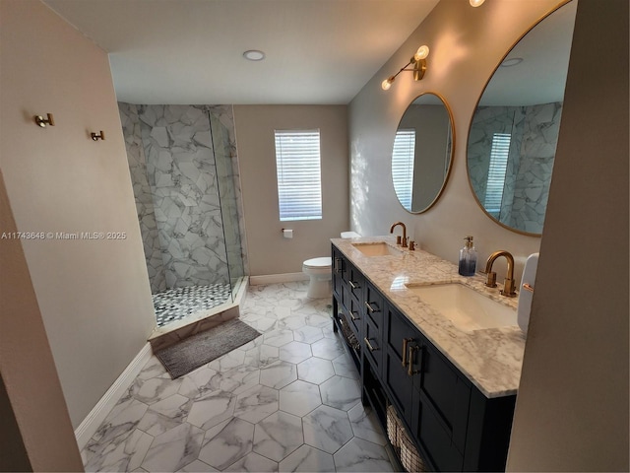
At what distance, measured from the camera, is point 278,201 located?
12.0 feet

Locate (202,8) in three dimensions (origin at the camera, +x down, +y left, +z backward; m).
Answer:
(-1.36, 0.67, -1.53)

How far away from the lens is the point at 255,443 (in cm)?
147

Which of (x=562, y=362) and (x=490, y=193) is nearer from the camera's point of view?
(x=562, y=362)

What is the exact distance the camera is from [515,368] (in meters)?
0.71

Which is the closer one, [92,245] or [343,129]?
[92,245]

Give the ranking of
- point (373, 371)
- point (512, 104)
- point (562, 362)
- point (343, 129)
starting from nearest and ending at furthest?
point (562, 362), point (512, 104), point (373, 371), point (343, 129)

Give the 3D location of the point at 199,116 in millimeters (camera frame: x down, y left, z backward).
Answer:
(-1556, 1505, -3344)

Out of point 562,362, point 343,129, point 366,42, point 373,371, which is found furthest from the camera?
point 343,129

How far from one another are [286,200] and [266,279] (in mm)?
1212

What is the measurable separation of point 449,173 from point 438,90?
539mm

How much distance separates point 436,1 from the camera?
153 centimetres

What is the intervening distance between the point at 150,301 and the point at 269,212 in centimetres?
182

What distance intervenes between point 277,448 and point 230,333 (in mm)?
1339

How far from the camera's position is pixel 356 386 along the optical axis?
1.87m

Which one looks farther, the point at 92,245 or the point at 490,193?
the point at 92,245

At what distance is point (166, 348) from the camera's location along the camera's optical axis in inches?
94.3

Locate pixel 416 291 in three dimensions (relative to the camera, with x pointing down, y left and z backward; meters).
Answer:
(0.28, -0.52, -1.30)

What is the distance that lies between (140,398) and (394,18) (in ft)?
10.2

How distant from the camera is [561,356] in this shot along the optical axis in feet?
1.41

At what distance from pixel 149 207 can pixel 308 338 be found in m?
2.75

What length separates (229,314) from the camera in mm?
2848

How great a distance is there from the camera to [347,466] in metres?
1.34
